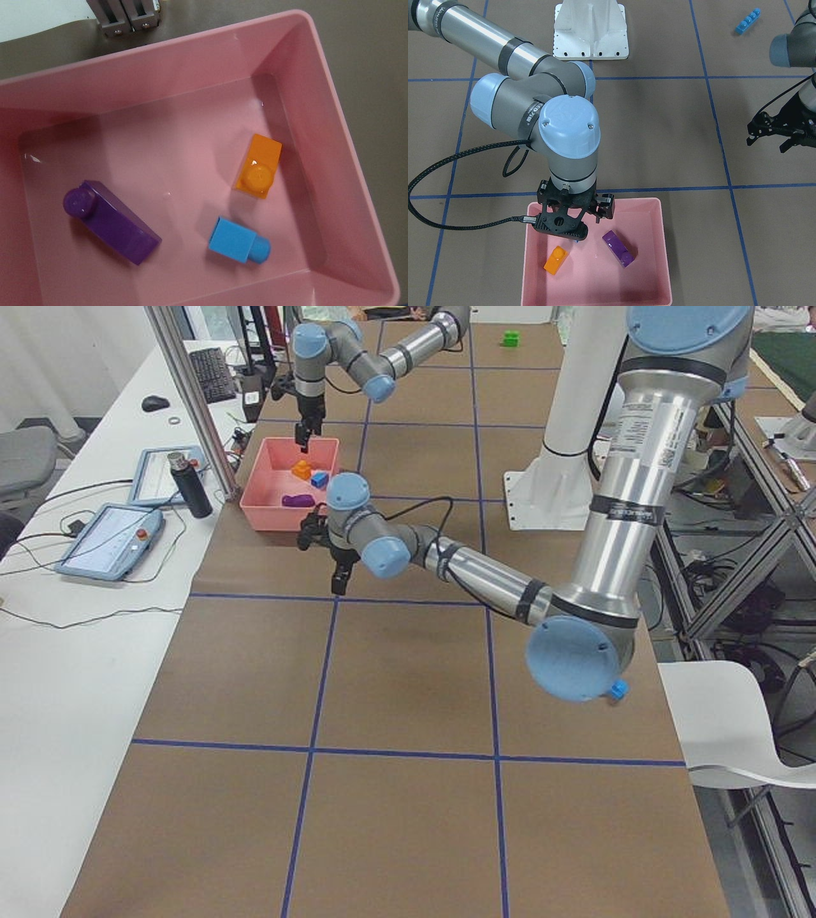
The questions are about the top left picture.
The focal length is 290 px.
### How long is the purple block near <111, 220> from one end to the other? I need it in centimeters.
9.7 centimeters

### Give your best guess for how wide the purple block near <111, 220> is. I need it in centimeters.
4.0 centimeters

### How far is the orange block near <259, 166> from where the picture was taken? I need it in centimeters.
26.8 centimeters

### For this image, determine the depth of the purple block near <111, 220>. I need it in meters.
0.285 meters

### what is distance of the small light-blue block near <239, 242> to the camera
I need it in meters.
0.282 meters

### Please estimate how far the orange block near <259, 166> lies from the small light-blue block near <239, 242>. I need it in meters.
0.077 meters

